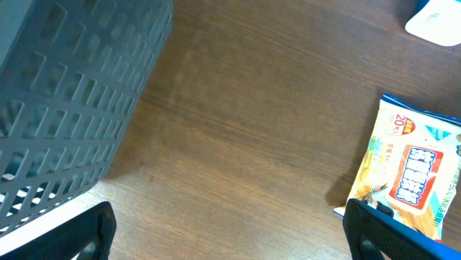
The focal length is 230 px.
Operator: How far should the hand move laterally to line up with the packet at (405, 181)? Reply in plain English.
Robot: The horizontal offset in the image from the tool tip to the packet at (405, 181) is 27.1 centimeters right.
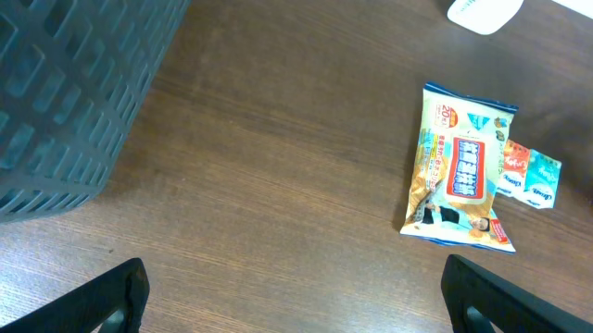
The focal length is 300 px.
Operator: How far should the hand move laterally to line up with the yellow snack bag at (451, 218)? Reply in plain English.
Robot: The horizontal offset in the image from the tool tip to the yellow snack bag at (451, 218) is 19.8 centimeters right.
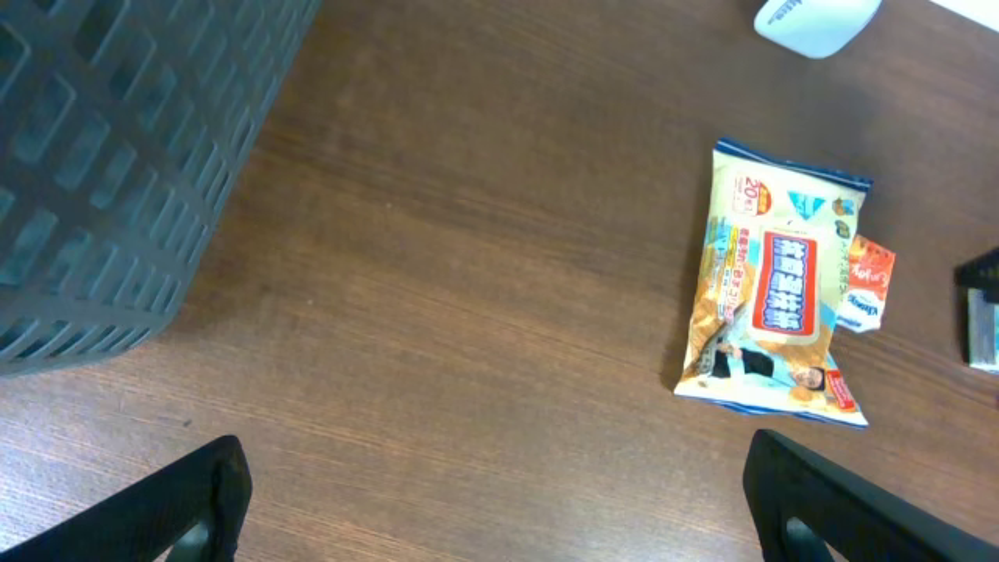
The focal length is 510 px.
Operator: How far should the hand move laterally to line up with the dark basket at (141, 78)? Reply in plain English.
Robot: The horizontal offset in the image from the tool tip to the dark basket at (141, 78) is 13.2 centimeters left.
